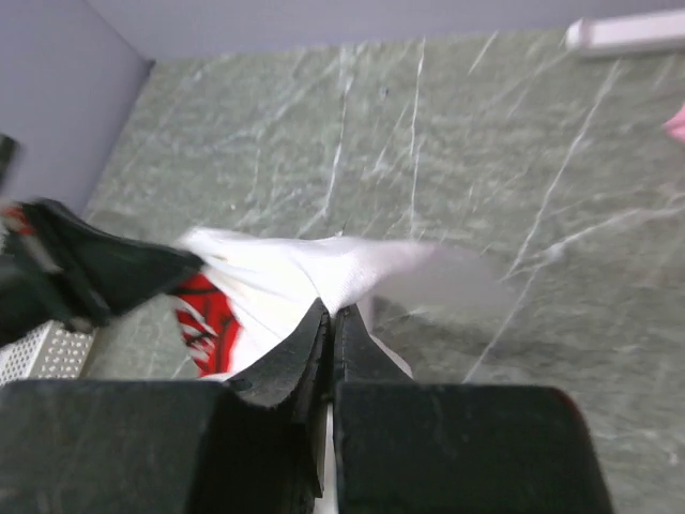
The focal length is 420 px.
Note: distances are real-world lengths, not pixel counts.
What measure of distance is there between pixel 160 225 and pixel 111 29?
0.422 m

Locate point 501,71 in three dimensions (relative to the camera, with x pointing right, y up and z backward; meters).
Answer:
(0.175, 0.214, -0.488)

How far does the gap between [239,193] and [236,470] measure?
1.902ft

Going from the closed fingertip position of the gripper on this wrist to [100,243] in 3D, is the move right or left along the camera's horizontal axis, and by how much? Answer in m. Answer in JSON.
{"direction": "left", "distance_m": 0.174}

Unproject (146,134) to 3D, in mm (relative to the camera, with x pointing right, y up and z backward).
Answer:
(-356, 209, -726)

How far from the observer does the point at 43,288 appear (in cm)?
27.3

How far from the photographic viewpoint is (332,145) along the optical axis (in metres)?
0.551

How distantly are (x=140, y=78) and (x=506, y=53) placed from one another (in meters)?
0.701

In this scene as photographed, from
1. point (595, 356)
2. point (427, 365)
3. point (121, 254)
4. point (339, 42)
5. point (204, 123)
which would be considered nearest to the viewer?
point (121, 254)

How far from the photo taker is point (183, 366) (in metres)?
0.527

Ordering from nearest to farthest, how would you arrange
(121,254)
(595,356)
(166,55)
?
1. (121,254)
2. (595,356)
3. (166,55)

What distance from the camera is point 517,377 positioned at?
1.237 ft

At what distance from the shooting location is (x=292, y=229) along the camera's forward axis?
1.740 feet

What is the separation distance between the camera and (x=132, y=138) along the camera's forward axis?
2.425 feet

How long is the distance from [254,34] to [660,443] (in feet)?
2.344

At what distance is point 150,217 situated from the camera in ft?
2.125

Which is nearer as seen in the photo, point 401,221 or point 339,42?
point 401,221

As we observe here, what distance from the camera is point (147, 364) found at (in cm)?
55.3

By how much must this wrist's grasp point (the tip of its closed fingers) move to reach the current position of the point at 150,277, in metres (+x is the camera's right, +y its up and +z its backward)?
(-0.144, 0.001, -0.163)

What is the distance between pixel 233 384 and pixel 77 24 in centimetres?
89.3

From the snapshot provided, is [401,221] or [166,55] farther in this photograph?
[166,55]

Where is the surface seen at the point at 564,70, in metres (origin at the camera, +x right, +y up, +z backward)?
(0.234, 0.203, -0.457)

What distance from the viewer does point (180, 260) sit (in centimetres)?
31.9

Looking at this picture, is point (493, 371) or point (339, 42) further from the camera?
point (339, 42)

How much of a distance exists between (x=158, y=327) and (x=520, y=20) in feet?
1.949

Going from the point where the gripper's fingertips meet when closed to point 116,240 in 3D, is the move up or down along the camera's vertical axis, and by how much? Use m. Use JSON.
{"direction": "up", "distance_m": 0.029}

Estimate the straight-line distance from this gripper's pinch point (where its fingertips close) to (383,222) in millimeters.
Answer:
342
